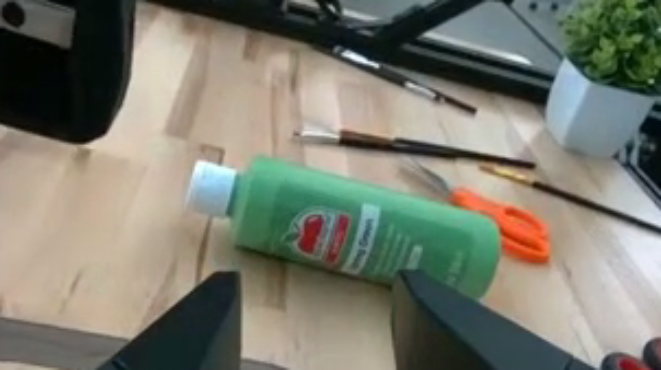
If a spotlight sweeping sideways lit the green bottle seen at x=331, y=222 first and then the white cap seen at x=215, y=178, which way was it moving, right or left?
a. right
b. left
b.
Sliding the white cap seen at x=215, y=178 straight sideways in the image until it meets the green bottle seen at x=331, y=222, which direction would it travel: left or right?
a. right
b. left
a.
